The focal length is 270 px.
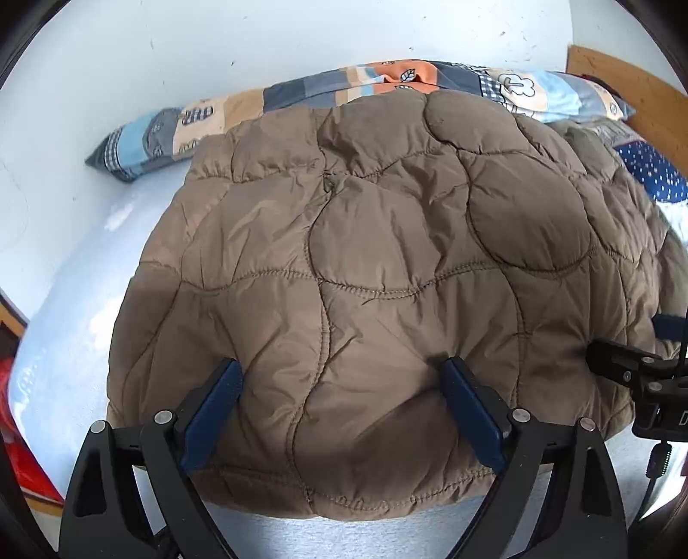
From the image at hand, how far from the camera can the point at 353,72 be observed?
0.51m

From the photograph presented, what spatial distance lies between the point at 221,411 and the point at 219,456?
29 mm

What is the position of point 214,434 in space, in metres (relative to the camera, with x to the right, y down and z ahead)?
(-0.046, 0.053, 0.077)

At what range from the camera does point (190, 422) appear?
0.213ft

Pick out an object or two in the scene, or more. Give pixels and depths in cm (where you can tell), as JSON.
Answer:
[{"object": "jacket", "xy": [366, 280], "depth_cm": 11.5}, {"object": "pale blue bed", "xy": [77, 301]}]

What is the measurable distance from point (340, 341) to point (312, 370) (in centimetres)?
1.6

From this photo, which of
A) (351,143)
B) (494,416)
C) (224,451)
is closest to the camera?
(494,416)

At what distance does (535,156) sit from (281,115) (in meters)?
0.19

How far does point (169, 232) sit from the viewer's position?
0.14 meters

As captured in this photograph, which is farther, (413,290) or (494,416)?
(413,290)

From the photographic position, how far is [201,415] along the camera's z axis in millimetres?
71

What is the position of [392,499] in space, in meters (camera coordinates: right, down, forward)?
(0.020, 0.084, 0.079)

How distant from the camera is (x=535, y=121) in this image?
5.98 inches

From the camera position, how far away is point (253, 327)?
110 millimetres

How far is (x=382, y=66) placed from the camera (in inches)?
19.17

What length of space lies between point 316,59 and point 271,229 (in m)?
1.03

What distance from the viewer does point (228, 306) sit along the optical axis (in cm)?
11.8

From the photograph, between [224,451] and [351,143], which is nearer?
[224,451]
